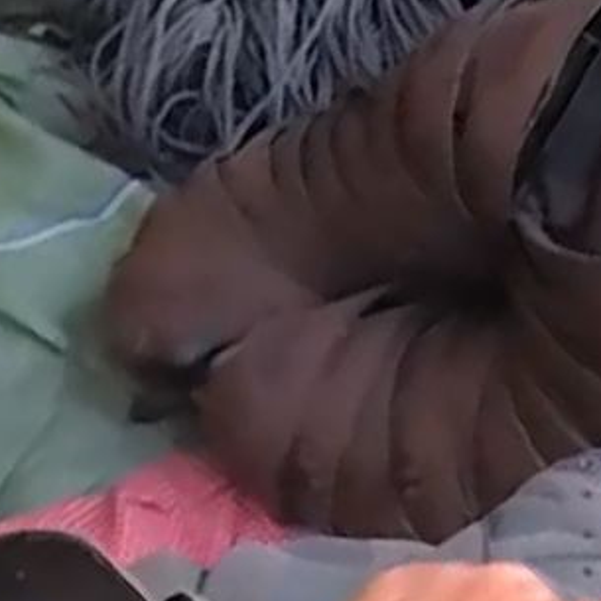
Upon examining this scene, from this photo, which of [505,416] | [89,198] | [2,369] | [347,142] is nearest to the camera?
[505,416]

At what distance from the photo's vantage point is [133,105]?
1.03 meters

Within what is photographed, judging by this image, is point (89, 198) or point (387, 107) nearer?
point (387, 107)

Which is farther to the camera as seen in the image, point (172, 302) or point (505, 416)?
point (172, 302)

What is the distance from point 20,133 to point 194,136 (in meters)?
0.14

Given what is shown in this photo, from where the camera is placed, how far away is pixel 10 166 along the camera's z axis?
3.542ft

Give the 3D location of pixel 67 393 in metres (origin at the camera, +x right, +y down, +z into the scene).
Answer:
(-0.162, 0.065, 0.950)

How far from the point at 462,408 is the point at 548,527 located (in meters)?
0.29

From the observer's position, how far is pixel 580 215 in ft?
2.62

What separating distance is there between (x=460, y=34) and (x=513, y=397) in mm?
215

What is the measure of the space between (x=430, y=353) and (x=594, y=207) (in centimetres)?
13.2

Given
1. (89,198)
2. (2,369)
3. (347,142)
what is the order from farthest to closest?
1. (89,198)
2. (2,369)
3. (347,142)

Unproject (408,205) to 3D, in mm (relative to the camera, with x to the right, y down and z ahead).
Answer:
(65, -57, 826)

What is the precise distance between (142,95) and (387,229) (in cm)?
28.1

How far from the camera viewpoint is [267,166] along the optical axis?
916mm

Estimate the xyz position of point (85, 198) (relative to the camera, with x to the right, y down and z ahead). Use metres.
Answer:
(-0.165, -0.078, 1.059)

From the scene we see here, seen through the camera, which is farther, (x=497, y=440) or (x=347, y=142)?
(x=347, y=142)

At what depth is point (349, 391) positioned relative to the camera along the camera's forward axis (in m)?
0.81

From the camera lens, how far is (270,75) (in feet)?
3.41

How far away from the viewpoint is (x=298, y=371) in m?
0.82

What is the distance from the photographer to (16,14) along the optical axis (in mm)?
1163

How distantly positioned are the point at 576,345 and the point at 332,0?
1.411ft

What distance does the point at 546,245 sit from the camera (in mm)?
770
